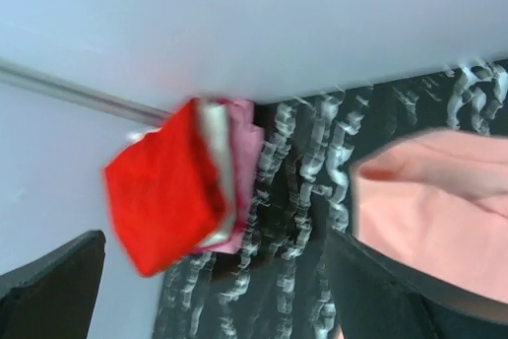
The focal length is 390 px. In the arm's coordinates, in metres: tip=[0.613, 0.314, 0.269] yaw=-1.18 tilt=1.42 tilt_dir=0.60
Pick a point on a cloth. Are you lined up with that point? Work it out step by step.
Cloth: at (166, 200)
Going straight down, the gripper lands at: (498, 297)
Offset right in the image ~ -0.319 m
Offset up in the image ~ 0.166 m
Image right, in the arm's axes = (cos(yaw), sin(yaw)) = (cos(-1.18), sin(-1.18)) = (0.381, -0.925)
Image up, in the arm's axes = (-sin(yaw), cos(yaw)) = (0.925, 0.381)
Move = offset right * image right + offset up * image up = -0.319 * (0.381, -0.925) + 0.166 * (0.925, 0.381) = (0.032, 0.358) m
Target = tip + move = (0.613, 0.314) + (0.032, 0.358) = (0.645, 0.672) m
Distance to move = sqrt(0.032**2 + 0.358**2) = 0.359 m
Lined up (within 0.02 m)? 0.359 >= 0.02, so no
